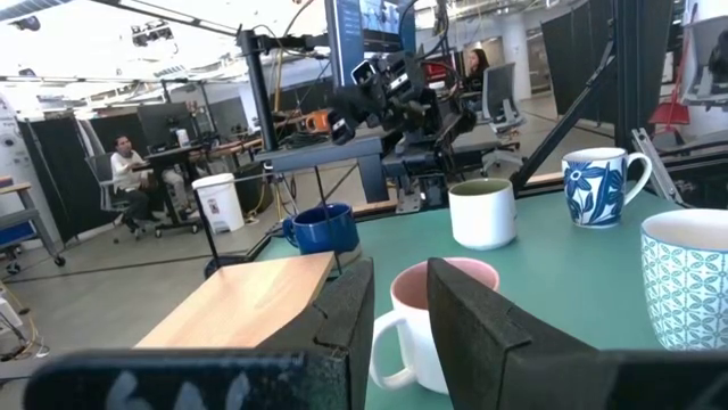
Pick the farther one: the desk at 171,152 or the spot at 286,48. The desk at 171,152.
what is distance of the spot at 75,163 to the camera 15.3 ft.
